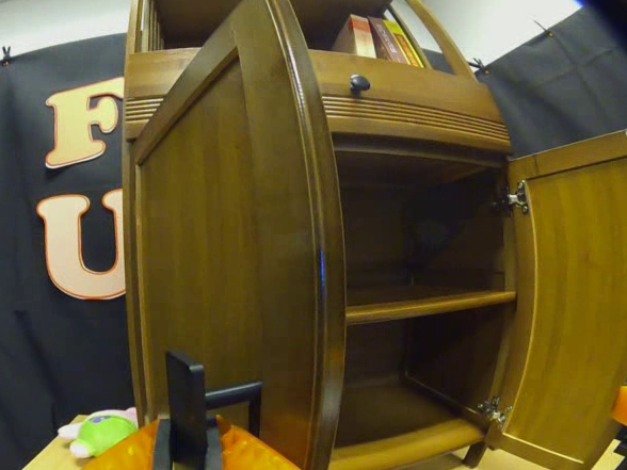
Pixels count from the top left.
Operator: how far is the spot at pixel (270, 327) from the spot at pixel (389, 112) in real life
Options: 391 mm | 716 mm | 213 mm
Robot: 391 mm
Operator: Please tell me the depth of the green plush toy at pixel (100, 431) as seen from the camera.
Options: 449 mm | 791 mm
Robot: 449 mm
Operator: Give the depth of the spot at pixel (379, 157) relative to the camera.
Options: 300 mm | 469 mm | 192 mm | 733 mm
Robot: 469 mm
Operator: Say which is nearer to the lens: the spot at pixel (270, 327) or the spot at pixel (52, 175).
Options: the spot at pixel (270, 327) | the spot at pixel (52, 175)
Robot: the spot at pixel (270, 327)
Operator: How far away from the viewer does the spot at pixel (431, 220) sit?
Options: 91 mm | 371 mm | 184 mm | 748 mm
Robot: 748 mm
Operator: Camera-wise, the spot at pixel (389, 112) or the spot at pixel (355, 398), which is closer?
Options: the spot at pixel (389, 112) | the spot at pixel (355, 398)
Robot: the spot at pixel (389, 112)
